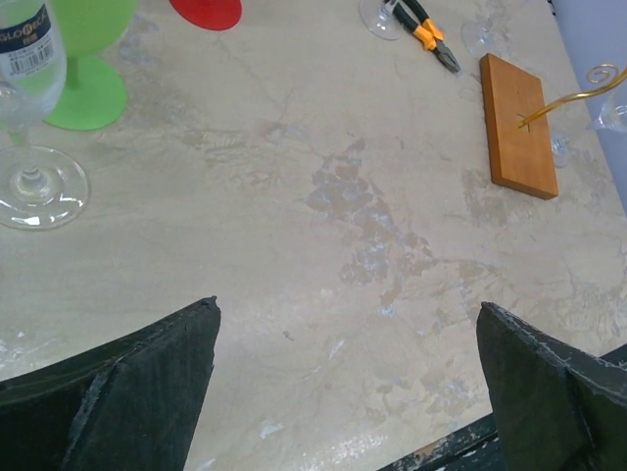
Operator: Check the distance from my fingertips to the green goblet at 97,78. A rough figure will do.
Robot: About 348 mm.
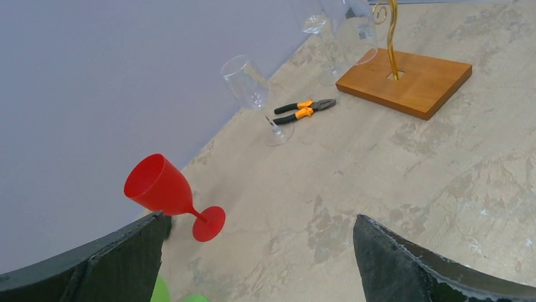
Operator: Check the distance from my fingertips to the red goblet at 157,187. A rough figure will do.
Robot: About 352 mm.
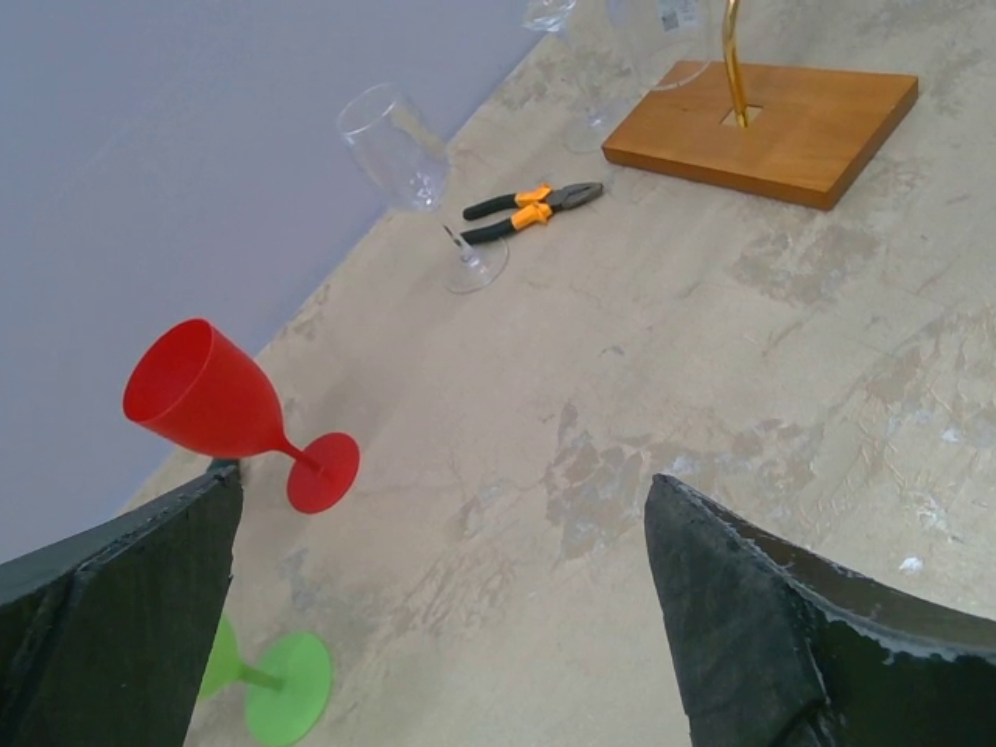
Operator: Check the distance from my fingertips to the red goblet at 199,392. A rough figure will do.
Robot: About 326 mm.
